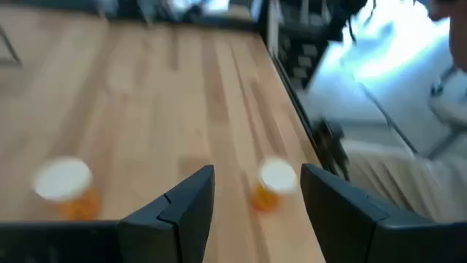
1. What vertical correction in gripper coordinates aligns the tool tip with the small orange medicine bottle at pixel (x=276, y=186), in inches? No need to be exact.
4 down
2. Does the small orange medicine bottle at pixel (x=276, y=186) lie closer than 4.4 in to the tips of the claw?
nope
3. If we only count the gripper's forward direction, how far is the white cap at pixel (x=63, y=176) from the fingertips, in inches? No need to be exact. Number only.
4
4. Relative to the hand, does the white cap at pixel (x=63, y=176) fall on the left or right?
left
